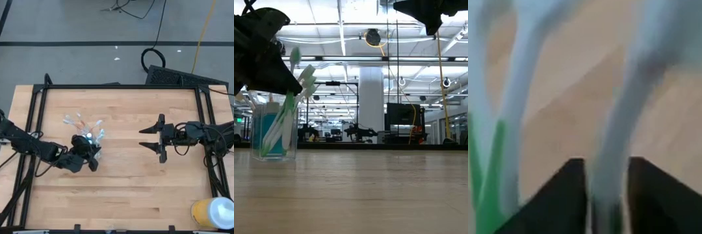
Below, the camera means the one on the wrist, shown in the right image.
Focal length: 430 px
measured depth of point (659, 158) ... 0.261 meters.
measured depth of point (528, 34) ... 0.089 meters.
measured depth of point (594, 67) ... 0.298 meters.
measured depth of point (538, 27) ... 0.088 meters.
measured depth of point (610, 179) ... 0.089 meters.
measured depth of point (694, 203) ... 0.080 meters.
